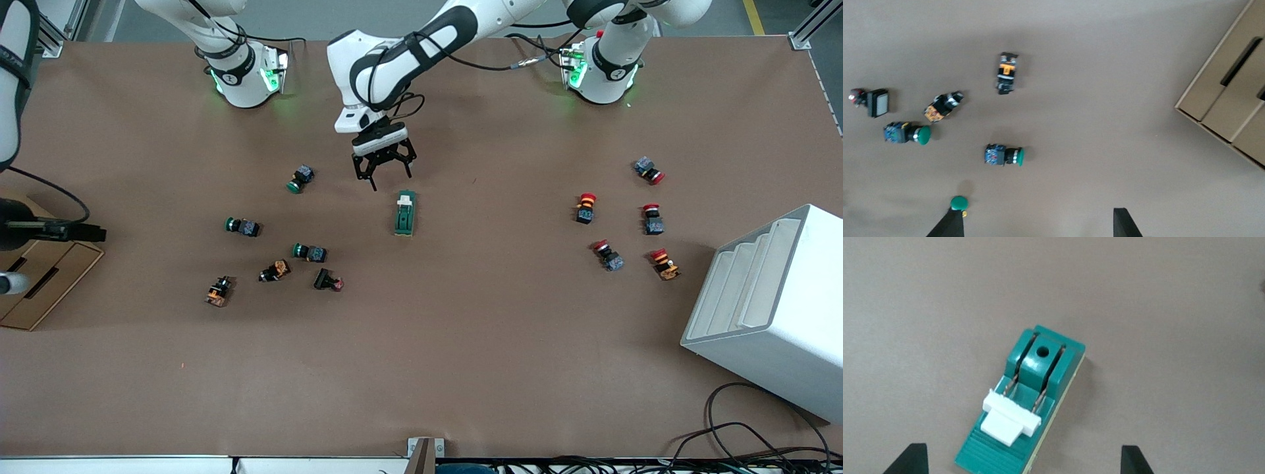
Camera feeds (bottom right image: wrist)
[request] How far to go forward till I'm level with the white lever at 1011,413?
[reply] Around 4.4 cm to go.
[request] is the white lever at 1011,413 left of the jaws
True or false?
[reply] true
